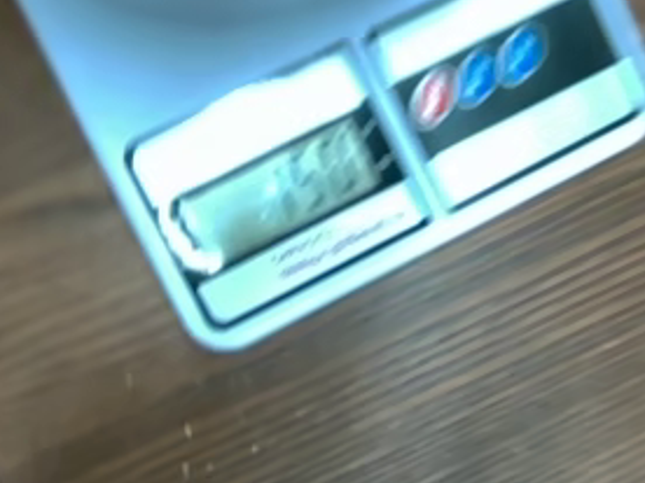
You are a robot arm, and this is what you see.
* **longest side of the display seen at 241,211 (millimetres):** 55
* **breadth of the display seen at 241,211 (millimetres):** 21
